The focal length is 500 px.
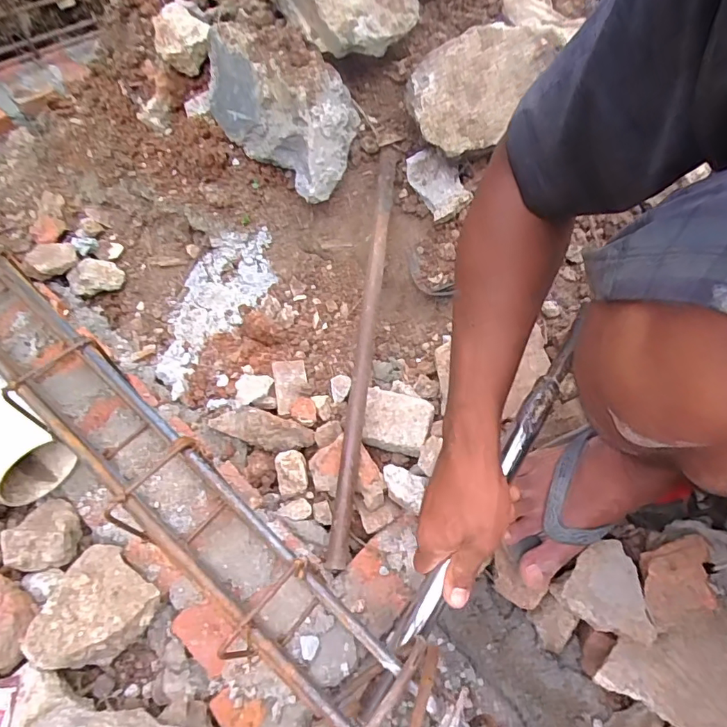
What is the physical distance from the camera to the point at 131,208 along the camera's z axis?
789 mm

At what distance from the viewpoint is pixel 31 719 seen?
17.26 inches

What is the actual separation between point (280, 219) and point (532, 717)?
68.3 cm

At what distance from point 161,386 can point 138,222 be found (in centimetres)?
27.7

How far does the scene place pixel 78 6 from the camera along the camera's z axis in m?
1.064

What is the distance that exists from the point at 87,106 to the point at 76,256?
0.841ft

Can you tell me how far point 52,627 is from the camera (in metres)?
0.478

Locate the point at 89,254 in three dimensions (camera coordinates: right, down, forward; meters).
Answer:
(-0.423, -0.169, 0.768)

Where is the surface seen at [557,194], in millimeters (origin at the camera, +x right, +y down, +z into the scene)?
(130, -114, 334)

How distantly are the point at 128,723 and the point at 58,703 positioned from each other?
0.093m

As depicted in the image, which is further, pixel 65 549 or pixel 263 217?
pixel 263 217

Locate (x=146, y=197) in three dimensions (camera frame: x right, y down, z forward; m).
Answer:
(-0.334, -0.256, 0.765)

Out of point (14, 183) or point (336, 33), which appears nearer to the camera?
point (336, 33)

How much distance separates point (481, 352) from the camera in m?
0.386

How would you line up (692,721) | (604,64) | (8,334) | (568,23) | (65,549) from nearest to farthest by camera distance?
(604,64) → (692,721) → (65,549) → (568,23) → (8,334)

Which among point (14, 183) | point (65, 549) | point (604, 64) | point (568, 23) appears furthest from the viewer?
point (14, 183)

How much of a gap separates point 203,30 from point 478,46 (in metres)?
0.387

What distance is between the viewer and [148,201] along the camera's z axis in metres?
0.765

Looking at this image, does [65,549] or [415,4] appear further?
[415,4]

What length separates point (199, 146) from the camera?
0.717 metres

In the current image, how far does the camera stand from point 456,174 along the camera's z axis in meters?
0.652

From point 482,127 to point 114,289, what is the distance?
588mm

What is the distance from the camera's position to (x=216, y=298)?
75.7cm
